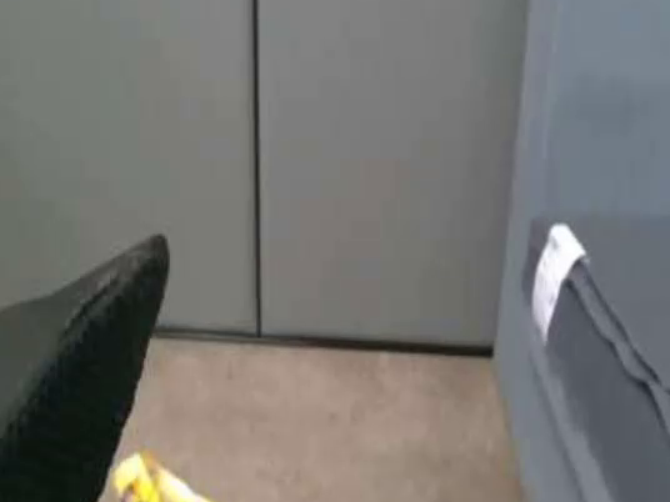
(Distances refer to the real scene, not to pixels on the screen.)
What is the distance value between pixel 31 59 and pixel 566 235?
800mm

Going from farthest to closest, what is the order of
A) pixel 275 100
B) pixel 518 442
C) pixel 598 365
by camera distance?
1. pixel 275 100
2. pixel 518 442
3. pixel 598 365

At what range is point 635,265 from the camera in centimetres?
53.7

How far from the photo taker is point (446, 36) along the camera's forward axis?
892 millimetres

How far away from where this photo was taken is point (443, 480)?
827 mm

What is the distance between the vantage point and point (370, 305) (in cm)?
105.7

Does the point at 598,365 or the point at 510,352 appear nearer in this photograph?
the point at 598,365

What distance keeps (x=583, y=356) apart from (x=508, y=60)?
1.583 ft

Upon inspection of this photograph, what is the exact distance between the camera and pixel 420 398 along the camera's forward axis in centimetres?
97.5

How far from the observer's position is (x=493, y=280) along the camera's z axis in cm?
102.1

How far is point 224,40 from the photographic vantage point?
924 millimetres

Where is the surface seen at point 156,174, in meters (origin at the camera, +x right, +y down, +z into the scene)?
(-0.283, -0.093, 1.001)

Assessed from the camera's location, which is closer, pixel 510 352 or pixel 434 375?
pixel 510 352

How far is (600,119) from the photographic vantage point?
0.718 m

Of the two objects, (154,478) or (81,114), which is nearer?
(154,478)

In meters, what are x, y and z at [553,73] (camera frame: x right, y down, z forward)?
(0.266, -0.163, 0.720)

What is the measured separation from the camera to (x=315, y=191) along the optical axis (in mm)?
994

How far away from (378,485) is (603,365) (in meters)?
0.414

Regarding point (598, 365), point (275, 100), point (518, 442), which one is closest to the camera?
point (598, 365)

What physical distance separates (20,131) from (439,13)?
0.664 m

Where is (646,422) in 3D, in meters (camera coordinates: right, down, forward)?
(0.214, 0.088, 0.400)

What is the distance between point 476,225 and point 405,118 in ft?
0.597

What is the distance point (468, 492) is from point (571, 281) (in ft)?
1.133
